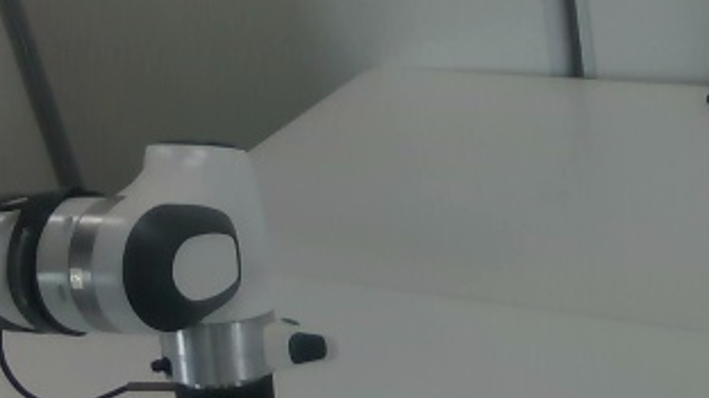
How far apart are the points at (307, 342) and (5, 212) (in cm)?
23.9
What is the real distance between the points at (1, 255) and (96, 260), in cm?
8.0
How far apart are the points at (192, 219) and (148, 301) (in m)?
0.07
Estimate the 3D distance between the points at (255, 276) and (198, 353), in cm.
7.2
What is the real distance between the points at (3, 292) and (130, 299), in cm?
10.3
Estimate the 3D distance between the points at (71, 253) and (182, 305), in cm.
8.1
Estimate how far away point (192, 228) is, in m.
0.95
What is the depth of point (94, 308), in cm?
94.0
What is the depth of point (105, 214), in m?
0.94
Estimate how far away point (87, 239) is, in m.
0.93
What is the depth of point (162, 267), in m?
0.93
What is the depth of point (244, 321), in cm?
103.4
